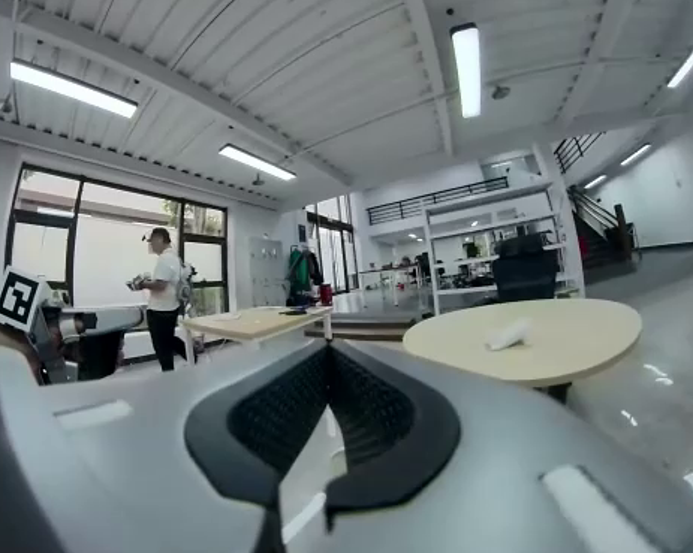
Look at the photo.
### Pixel column 392, row 192 is how far from the camera in centimetres? Reply in plain English.
It's roughly 556 cm from the lens.

### Tell me which of the white trash at pixel column 509, row 335 and pixel column 145, row 102 is more distant from the lens. Reply in plain English.
Pixel column 145, row 102 is farther.

### Which one's nearer, pixel column 213, row 268 or pixel column 222, row 68? Reply in plain English.
That's pixel column 222, row 68.

### How far does pixel column 138, row 186 lie from the point of view of this shot in centimetres? Reply in plain English.
Looks like 248 cm.

### camera to pixel column 207, row 332 distance pls
I need it in centimetres. Reply in plain English.
Maybe 151 cm.

### Find the depth of pixel column 398, row 172. I need it in centimetres. Reply in plain English.
The camera is 365 cm from pixel column 398, row 172.

### Distance between the white trash at pixel column 509, row 335 and pixel column 213, row 268 please
I need it in centimetres. Reply in plain English.
It's about 438 cm.

